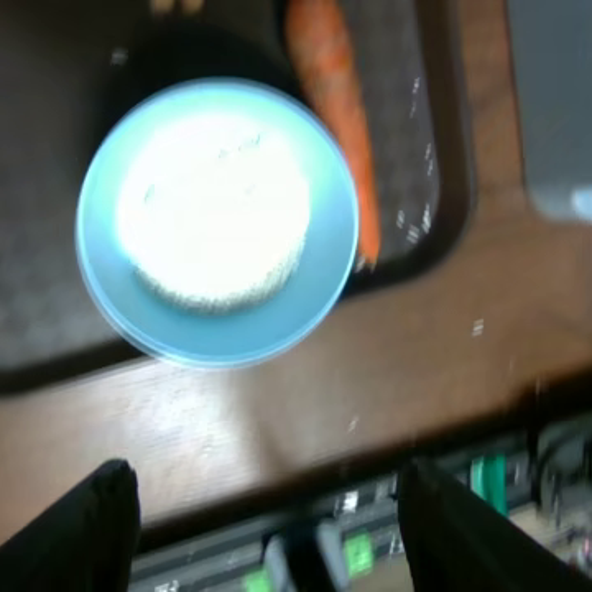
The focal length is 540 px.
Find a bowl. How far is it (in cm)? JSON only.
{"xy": [232, 339], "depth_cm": 25.6}
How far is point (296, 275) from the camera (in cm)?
27.2
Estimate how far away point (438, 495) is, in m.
0.077
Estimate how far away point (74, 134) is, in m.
0.247
